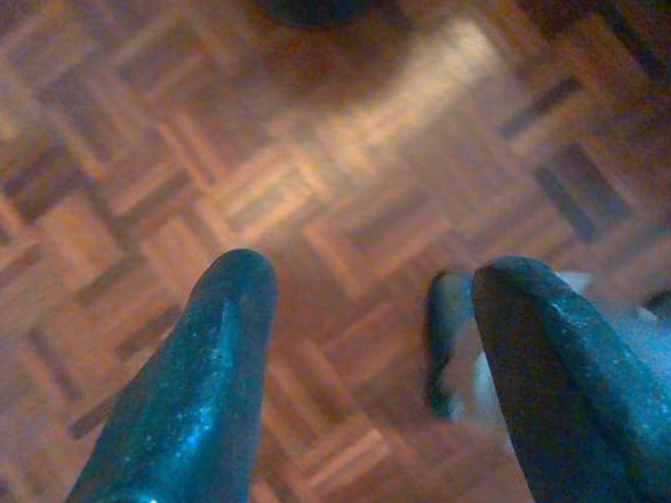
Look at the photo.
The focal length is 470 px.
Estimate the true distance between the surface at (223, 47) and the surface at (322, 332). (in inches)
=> Approx. 17.5 inches
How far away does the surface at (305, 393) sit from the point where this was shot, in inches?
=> Approx. 26.3 inches
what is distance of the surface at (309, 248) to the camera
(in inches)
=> Approx. 26.3 inches
